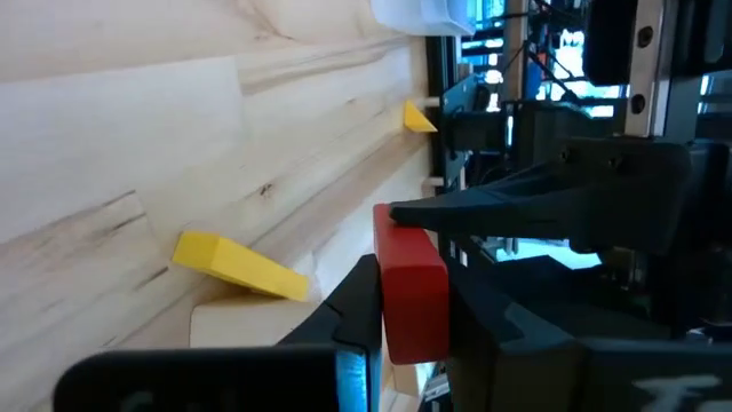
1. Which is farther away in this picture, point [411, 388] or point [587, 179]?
point [411, 388]
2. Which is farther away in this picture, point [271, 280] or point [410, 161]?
point [410, 161]
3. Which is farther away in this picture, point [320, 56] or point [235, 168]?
point [320, 56]
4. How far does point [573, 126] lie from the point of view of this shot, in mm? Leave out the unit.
417
